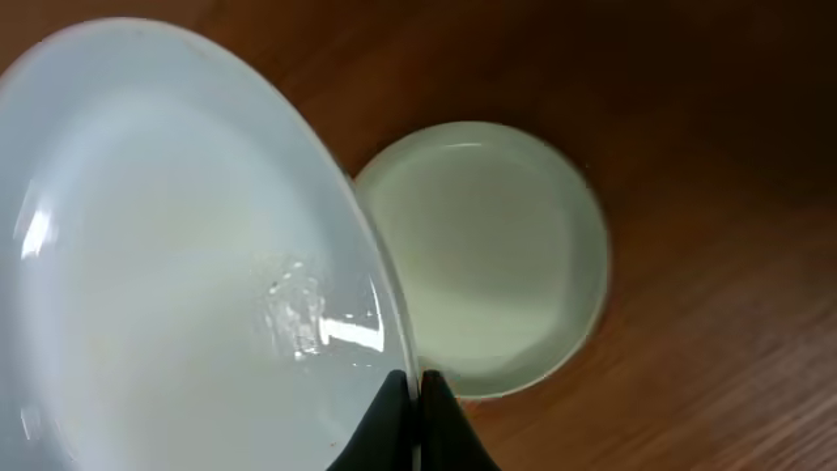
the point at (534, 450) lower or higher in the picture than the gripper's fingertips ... Lower
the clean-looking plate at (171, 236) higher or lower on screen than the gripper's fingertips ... Higher
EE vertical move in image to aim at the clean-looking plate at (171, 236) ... Up
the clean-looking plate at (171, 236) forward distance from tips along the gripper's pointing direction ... 5.1 cm
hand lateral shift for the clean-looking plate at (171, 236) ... 7.9 cm left
